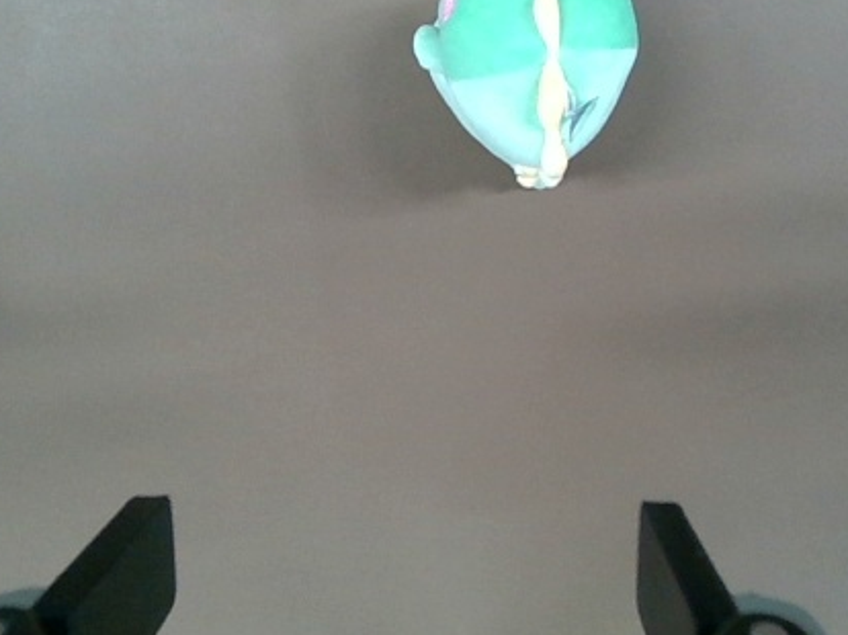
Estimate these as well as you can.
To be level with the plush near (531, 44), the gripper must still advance 231 mm.
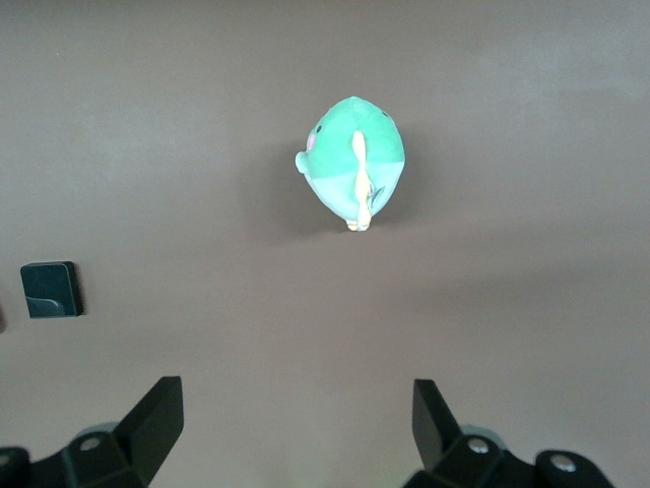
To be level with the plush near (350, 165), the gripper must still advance 235 mm.
